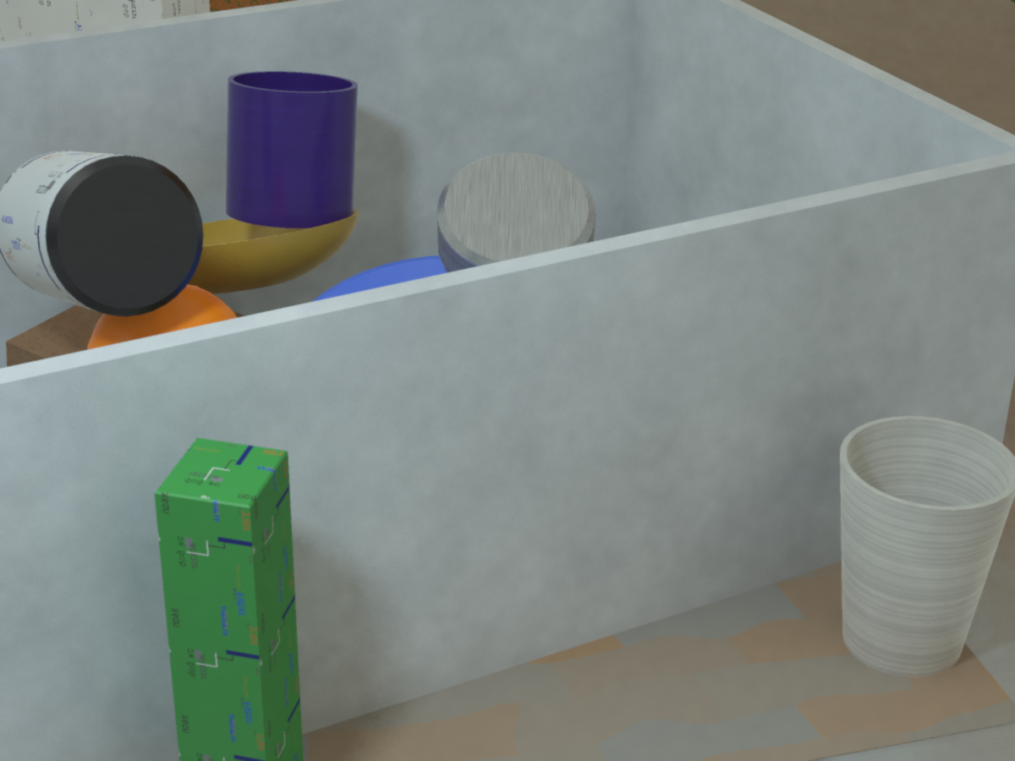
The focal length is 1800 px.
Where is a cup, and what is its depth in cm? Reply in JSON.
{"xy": [915, 546], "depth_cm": 85.0}
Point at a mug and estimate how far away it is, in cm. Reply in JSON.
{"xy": [290, 148], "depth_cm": 101.5}
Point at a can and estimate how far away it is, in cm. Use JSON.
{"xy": [512, 210], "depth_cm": 96.0}
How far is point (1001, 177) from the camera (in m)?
0.910
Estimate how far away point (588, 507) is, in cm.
87.6
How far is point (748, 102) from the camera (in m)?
1.133
